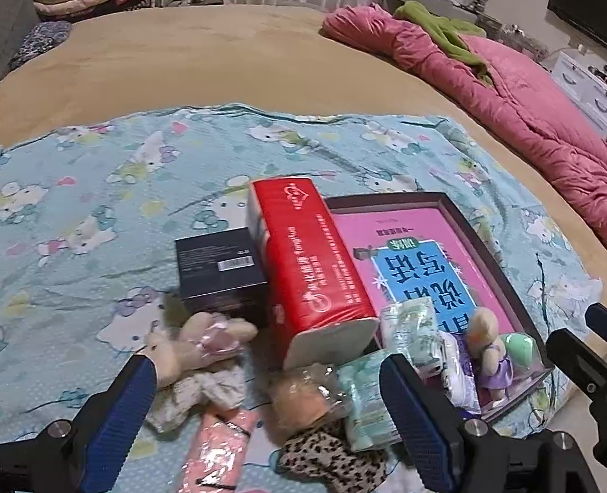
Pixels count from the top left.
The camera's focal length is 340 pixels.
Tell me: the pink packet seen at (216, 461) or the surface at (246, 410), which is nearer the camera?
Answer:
That's the pink packet seen at (216, 461).
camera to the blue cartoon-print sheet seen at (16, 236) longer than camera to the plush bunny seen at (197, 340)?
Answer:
yes
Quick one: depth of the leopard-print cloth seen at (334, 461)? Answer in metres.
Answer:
Roughly 0.229 metres from the viewpoint.
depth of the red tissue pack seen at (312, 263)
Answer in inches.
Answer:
The depth is 10.9 inches.
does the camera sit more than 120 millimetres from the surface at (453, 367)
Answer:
yes
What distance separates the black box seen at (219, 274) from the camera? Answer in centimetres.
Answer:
Maybe 28.3 centimetres.
